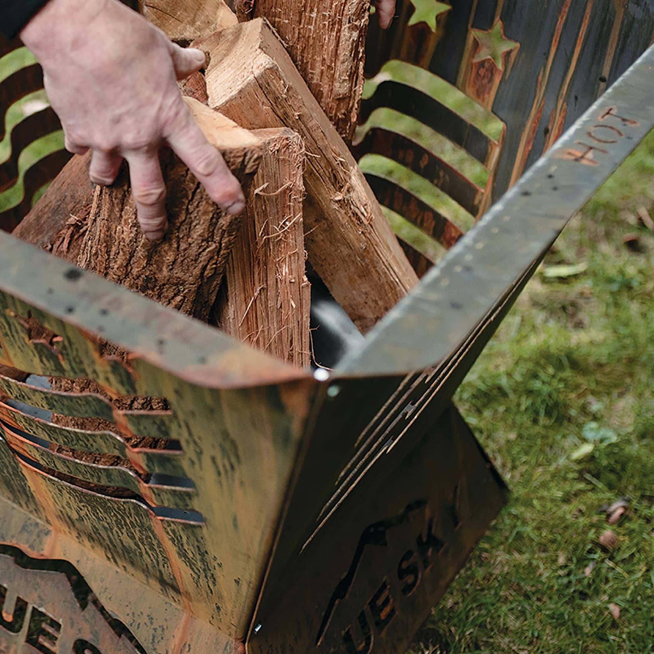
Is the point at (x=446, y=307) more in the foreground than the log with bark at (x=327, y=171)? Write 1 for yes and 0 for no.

1

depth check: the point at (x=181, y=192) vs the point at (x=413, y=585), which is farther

the point at (x=413, y=585)

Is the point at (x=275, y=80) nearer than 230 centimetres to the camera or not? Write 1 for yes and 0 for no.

1

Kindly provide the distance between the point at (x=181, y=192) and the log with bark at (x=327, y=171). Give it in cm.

19.0 centimetres

